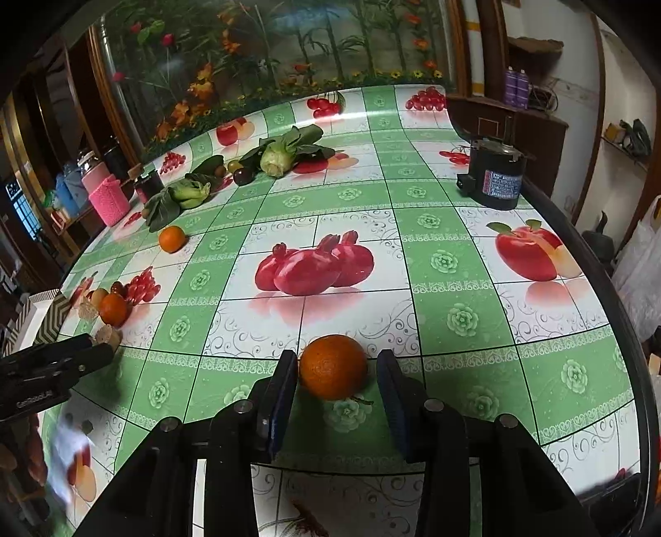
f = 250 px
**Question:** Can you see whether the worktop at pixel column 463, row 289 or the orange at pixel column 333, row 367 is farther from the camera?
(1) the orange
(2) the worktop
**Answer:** (2) the worktop

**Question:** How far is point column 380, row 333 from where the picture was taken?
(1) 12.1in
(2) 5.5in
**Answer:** (2) 5.5in

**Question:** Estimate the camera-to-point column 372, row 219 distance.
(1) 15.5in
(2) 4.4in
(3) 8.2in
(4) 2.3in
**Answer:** (3) 8.2in

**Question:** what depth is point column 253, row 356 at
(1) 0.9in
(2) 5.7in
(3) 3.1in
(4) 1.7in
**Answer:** (2) 5.7in

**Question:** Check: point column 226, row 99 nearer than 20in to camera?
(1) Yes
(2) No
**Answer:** (2) No

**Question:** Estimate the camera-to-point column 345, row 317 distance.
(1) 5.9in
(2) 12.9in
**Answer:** (1) 5.9in

